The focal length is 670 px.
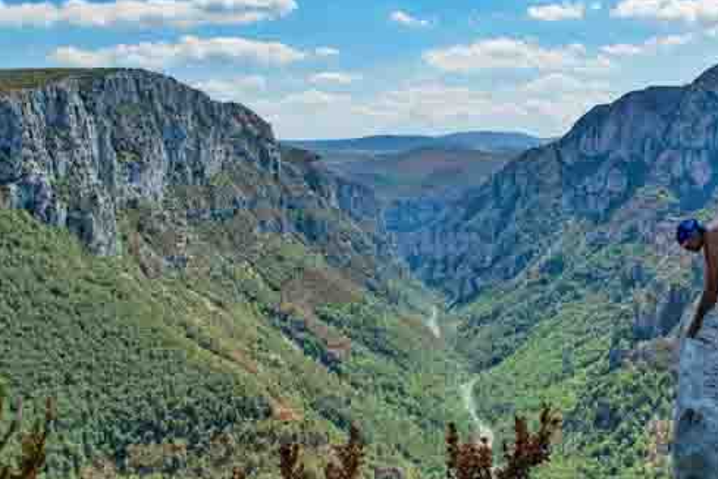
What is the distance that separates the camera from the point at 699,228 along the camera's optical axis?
372 inches

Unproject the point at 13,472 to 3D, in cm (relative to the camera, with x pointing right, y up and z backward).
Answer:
(-420, -283, -863)

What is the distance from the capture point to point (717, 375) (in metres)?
8.70

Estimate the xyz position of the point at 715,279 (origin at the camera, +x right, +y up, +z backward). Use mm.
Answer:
(5248, -586, -9527)

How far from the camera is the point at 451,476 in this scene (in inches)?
391

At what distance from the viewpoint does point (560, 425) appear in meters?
9.81

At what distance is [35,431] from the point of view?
8.48m

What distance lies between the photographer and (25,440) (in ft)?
27.8

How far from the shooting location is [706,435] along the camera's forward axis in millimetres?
7912

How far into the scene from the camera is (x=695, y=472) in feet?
26.4

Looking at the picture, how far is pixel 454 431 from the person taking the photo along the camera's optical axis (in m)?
10.4
